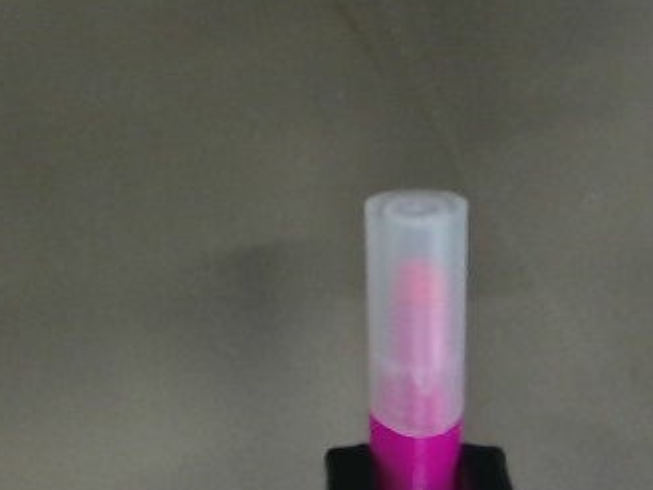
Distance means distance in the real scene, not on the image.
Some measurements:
* **dist point column 526, row 366 to point column 302, row 405:** 46 millimetres.
* **point column 650, row 20 / point column 187, row 395 distance:** 117 millimetres.
* **point column 187, row 395 z-depth:** 193 millimetres.
* **point column 352, row 116 distance from lens:** 176 millimetres.
* **point column 526, row 366 depth value:** 187 millimetres.
* **depth to point column 302, row 405:** 192 millimetres.
* **range to point column 650, row 20:** 167 millimetres.
* **depth of point column 120, row 44:** 175 millimetres.
